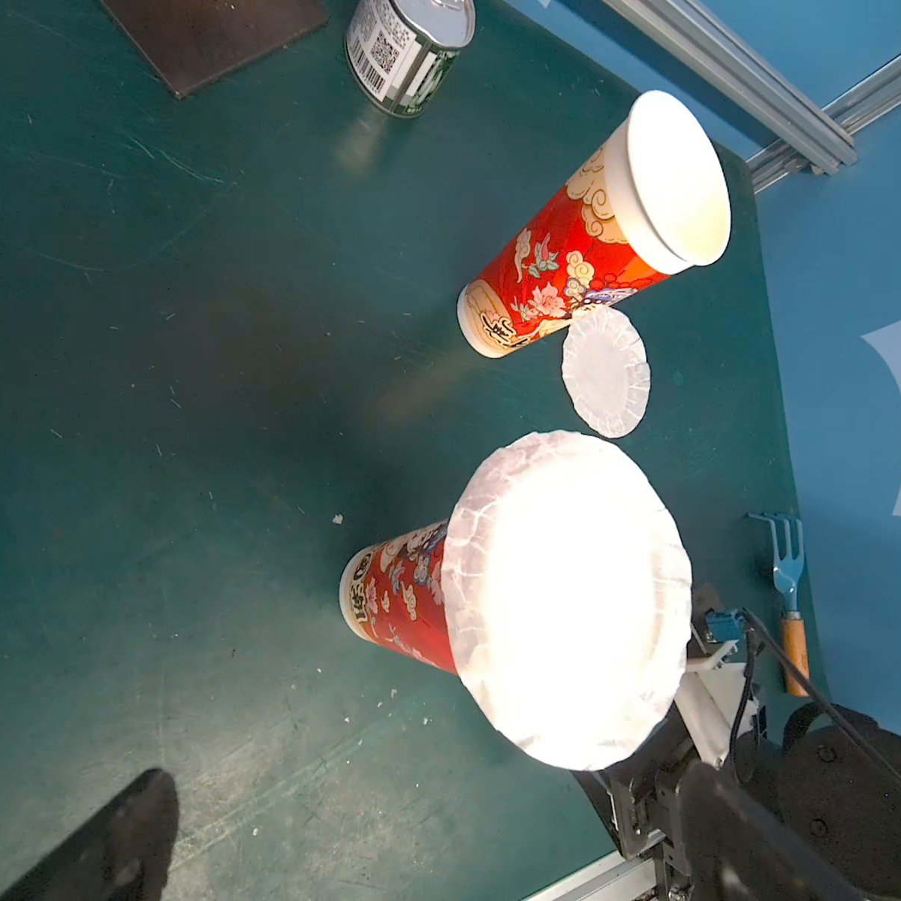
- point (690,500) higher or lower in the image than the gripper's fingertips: Higher.
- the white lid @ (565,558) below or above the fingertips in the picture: Above.
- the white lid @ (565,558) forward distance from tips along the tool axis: 9 cm.
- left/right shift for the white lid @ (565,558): Right by 5 cm.
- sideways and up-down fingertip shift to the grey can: Left by 1 cm and up by 18 cm.
